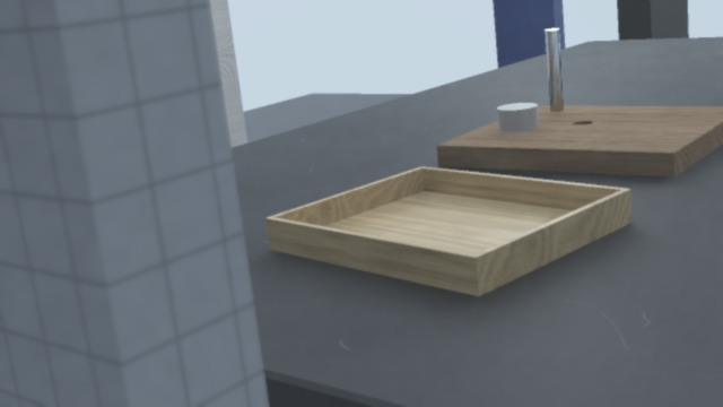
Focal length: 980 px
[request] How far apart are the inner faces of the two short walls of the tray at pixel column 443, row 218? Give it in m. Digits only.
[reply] 0.133
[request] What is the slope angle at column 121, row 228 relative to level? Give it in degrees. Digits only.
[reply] 90
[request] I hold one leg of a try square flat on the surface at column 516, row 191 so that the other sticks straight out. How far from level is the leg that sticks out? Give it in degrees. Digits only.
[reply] 0
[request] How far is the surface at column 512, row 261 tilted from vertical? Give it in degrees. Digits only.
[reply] 0
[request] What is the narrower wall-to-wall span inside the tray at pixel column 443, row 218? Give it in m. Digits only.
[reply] 0.111
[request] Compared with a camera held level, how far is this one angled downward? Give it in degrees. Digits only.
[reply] 14
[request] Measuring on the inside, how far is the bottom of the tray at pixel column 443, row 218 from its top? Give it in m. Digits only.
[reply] 0.014
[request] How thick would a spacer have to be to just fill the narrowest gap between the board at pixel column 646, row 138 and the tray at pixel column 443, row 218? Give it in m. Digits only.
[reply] 0.066
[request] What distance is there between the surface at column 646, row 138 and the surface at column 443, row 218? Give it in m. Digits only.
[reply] 0.161
